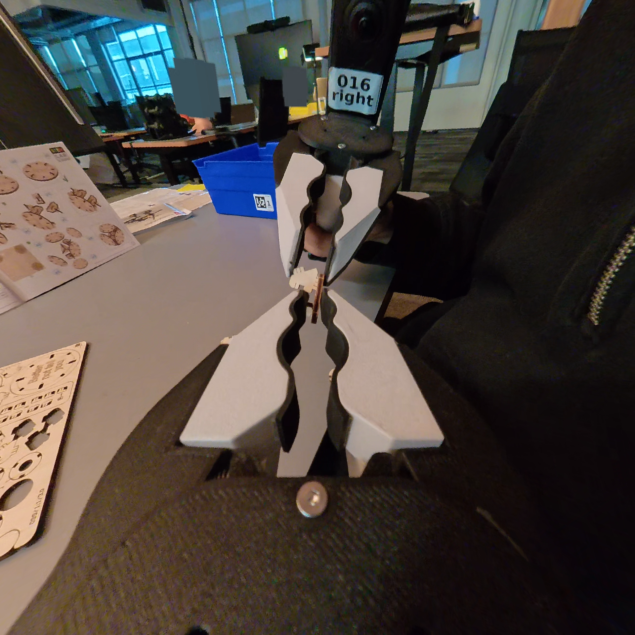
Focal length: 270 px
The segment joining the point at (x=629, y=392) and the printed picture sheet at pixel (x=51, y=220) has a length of 60 centimetres.
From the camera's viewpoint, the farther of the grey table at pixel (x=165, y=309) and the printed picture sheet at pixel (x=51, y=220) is the printed picture sheet.
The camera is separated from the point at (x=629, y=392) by 10 centimetres.
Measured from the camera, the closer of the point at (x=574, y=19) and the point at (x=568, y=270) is the point at (x=568, y=270).
